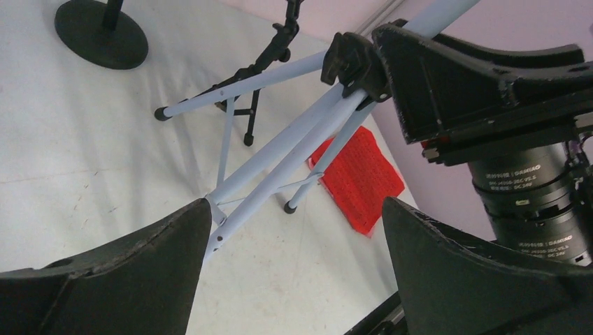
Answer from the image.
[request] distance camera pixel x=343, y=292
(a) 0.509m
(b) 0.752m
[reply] a
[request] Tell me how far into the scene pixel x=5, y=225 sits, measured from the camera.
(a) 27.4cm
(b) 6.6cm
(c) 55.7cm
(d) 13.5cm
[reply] a
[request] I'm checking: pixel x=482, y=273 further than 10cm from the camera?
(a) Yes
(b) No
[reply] b
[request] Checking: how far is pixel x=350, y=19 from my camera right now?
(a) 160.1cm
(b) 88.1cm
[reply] b
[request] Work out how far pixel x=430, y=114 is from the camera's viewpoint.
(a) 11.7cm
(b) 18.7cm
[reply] b
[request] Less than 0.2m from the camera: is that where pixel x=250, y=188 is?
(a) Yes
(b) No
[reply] b
